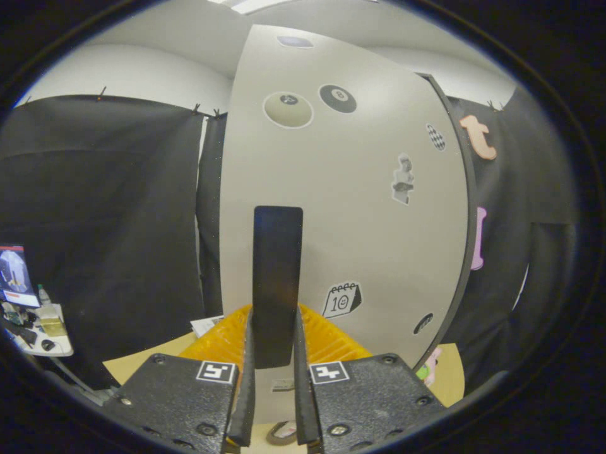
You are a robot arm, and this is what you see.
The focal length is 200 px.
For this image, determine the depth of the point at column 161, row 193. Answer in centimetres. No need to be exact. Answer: About 84 cm.
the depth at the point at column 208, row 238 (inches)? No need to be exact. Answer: About 40 in.
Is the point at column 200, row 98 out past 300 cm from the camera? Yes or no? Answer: No.
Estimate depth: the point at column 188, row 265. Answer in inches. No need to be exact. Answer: About 37 in.
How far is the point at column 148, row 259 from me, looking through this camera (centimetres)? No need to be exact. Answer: About 77 cm.
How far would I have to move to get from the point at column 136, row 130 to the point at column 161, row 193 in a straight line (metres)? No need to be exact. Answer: About 0.45 m.
